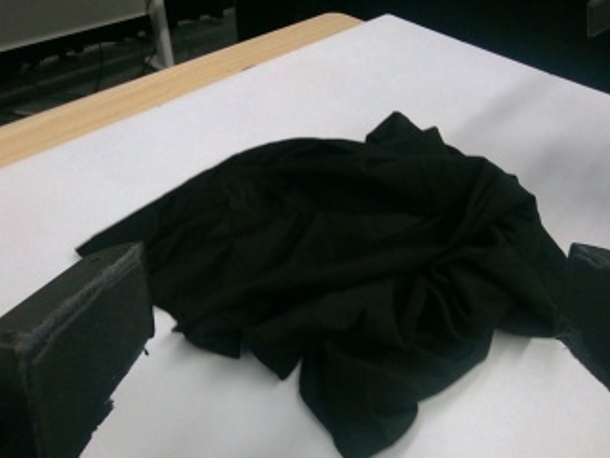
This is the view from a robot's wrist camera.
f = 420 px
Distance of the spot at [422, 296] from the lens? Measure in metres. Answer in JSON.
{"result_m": 0.224}
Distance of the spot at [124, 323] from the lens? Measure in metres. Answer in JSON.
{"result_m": 0.077}
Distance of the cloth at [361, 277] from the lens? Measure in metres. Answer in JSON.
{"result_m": 0.215}
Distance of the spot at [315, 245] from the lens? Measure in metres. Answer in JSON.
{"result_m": 0.231}
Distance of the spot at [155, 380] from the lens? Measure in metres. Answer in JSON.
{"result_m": 0.224}
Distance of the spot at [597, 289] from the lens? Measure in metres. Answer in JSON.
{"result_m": 0.073}
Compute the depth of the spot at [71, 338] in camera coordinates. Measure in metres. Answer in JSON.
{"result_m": 0.062}
